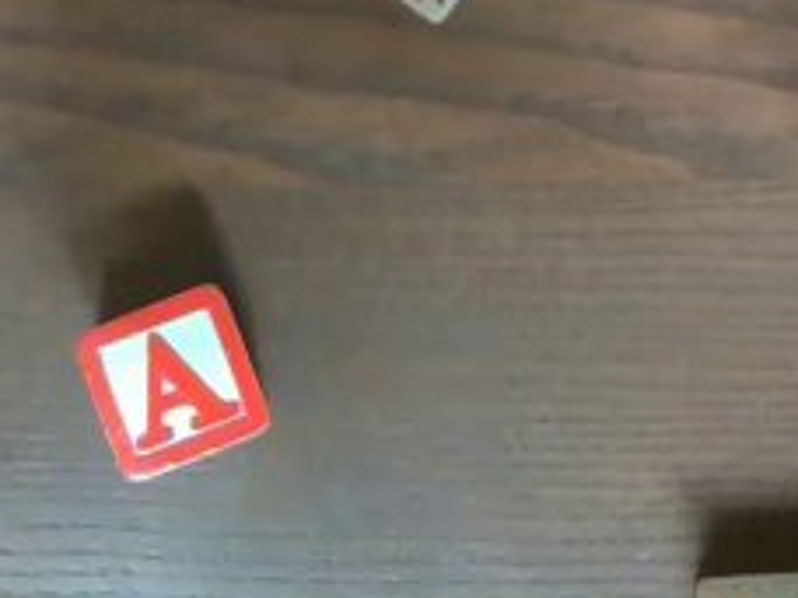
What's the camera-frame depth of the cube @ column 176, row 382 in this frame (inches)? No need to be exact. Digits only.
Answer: 8
